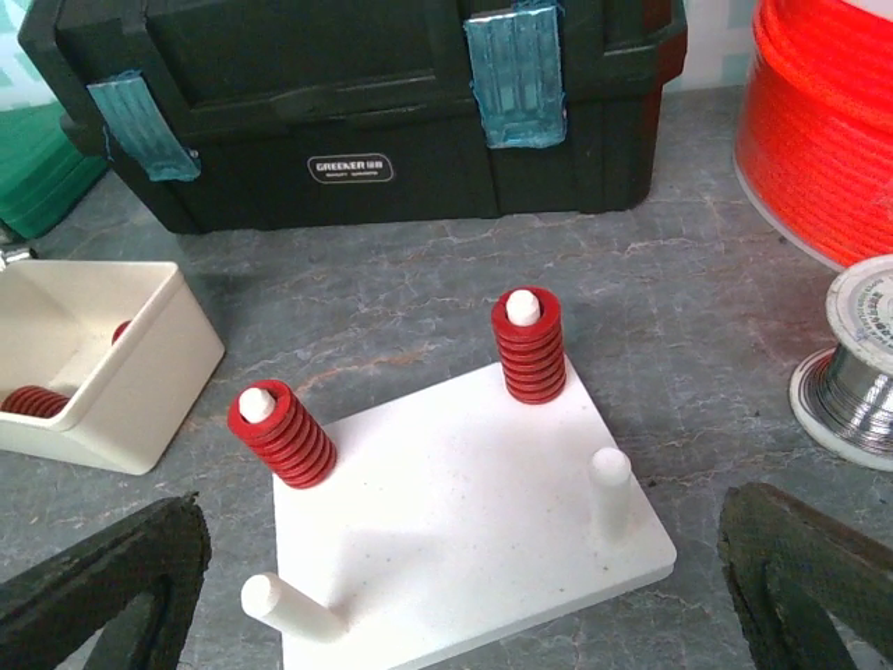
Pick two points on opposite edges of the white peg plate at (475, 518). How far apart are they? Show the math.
Physical span ≈ 12.9 cm
Opposite edges: (242, 595), (623, 454)
Span in pixels = √((623 - 242)² + (595 - 454)²) = 406 px
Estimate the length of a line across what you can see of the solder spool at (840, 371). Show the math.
Physical span ≈ 7.6 cm
Opposite edges: (840, 274), (840, 454)
Span in pixels = 454 - 274 = 180 px
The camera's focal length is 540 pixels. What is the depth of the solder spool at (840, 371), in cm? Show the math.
Distance = focal length · physical span / span in pixels = 540 · 7.6 / 180 = 22.8 cm
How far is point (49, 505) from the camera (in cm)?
30.3
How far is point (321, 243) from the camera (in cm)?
40.6
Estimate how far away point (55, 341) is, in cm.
37.4
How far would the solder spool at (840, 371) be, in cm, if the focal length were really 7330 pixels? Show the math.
Distance = focal length · physical span / span in pixels = 7330 · 7.6 / 180 = 309.5 cm
